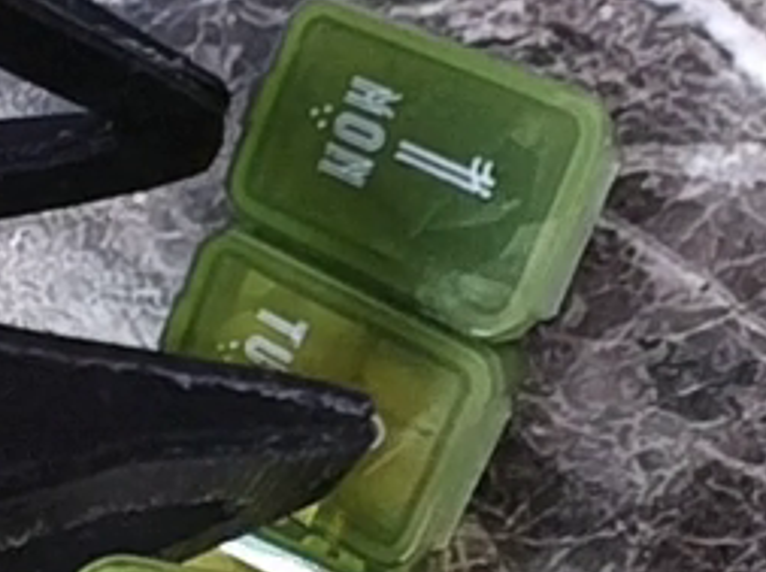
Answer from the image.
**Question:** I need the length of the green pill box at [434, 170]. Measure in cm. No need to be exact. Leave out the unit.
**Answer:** 4

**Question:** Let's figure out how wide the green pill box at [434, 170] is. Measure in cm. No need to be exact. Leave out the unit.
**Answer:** 3

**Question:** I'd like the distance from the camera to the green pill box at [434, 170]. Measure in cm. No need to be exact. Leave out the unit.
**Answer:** 11

